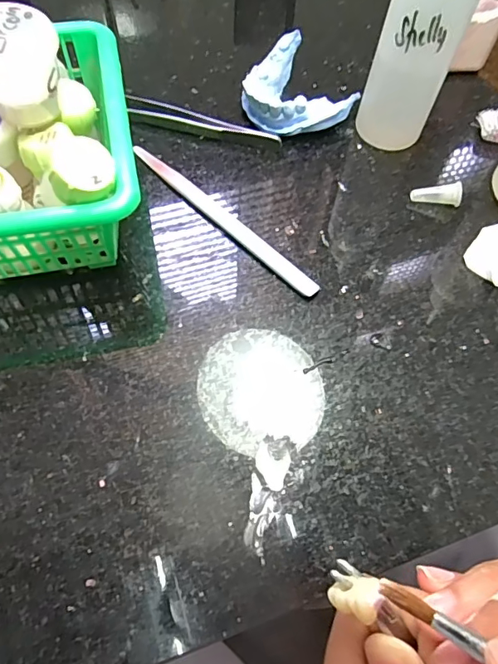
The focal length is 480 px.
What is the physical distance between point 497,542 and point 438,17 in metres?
0.372

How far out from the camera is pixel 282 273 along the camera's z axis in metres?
0.242

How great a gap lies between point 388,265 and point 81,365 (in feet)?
0.525

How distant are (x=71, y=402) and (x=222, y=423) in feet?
0.218

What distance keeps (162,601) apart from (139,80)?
11.64 inches

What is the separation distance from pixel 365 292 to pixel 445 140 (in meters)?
0.128

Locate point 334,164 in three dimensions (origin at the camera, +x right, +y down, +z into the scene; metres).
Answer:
(0.050, -0.099, 0.282)

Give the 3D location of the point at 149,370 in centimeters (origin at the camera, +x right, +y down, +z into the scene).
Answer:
(-4.5, 1.8, 21.7)

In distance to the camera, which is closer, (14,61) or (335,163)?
(14,61)

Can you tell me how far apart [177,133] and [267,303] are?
0.130 meters

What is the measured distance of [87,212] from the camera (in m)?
0.192

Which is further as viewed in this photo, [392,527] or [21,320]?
[21,320]

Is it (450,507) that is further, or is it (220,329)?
(220,329)

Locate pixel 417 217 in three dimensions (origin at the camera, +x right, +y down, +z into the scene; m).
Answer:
(0.094, -0.064, 0.265)

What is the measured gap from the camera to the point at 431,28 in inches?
8.84

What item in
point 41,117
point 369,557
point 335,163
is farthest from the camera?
point 335,163

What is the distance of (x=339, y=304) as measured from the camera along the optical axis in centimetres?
23.7

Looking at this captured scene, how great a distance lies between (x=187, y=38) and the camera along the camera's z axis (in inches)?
13.24

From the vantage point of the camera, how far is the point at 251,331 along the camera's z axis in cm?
22.8

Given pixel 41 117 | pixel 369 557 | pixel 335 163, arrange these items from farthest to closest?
pixel 335 163
pixel 41 117
pixel 369 557

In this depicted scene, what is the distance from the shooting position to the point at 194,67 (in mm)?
318

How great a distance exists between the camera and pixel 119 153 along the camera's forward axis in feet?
0.659

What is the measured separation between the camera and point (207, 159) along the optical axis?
280mm
